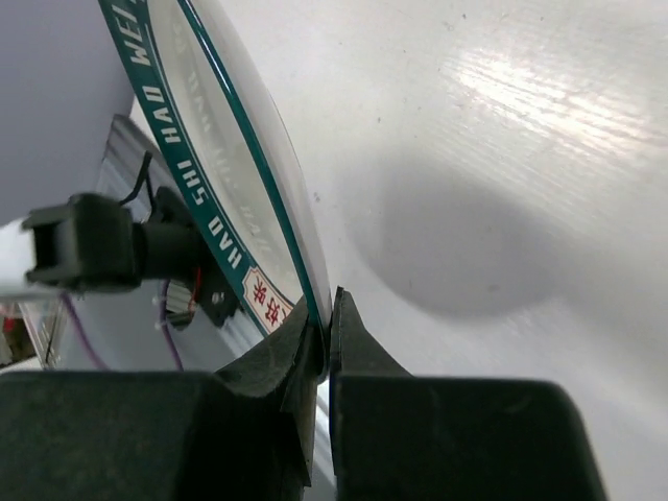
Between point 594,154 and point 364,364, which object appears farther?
point 594,154

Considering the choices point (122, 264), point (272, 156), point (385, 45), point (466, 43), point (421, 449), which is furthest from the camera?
point (122, 264)

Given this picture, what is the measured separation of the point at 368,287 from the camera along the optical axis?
316 millimetres

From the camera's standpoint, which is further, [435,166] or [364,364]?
[435,166]

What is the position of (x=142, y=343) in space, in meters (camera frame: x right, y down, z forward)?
(-0.277, 0.132, 0.565)

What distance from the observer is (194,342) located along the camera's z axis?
0.477m

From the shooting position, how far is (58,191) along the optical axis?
0.614 metres

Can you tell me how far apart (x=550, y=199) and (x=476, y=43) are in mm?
112

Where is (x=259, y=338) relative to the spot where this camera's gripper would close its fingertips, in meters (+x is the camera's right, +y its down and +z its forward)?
(-0.075, 0.069, 0.247)

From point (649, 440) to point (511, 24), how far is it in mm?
242

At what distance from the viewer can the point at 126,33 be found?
19.8cm

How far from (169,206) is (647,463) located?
484mm

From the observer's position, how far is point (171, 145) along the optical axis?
0.240 metres

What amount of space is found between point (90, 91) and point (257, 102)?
59.3 cm

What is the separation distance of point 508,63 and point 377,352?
0.752 ft

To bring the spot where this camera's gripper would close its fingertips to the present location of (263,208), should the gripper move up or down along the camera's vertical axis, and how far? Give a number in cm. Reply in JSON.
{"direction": "up", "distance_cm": 3.9}

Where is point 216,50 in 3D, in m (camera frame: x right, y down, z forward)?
(-0.031, -0.049, 0.100)

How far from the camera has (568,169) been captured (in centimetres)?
22.7

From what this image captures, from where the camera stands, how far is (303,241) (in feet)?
0.367

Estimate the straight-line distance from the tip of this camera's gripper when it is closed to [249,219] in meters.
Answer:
0.095

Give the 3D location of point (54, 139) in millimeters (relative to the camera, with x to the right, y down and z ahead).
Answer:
(-405, -153, 570)

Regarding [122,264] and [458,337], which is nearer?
[458,337]

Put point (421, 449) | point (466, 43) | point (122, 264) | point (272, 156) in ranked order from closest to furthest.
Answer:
point (421, 449) → point (272, 156) → point (466, 43) → point (122, 264)

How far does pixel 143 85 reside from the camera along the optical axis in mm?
219

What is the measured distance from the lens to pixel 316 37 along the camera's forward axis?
0.350m

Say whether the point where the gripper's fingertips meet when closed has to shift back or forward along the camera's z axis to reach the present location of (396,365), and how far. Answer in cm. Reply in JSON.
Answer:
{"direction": "back", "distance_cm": 6.9}

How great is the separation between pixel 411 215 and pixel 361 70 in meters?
0.124
